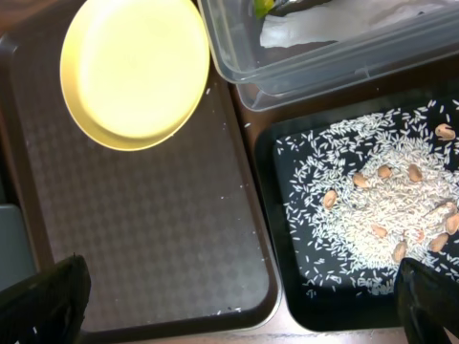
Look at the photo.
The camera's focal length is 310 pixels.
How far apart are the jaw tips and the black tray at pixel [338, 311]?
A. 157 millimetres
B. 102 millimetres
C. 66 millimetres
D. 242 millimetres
D. 242 millimetres
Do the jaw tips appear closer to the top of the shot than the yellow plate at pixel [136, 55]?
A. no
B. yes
A. no
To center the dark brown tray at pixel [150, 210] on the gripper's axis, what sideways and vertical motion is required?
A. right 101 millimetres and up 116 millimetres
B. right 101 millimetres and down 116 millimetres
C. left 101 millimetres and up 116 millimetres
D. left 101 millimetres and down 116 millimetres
D. left 101 millimetres and down 116 millimetres
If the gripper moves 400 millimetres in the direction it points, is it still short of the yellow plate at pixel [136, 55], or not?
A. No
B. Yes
A. No
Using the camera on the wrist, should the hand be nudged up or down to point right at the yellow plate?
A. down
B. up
B. up
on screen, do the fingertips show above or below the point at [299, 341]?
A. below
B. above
B. above
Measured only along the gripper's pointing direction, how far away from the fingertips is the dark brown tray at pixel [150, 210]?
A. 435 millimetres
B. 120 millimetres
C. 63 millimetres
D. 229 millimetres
D. 229 millimetres
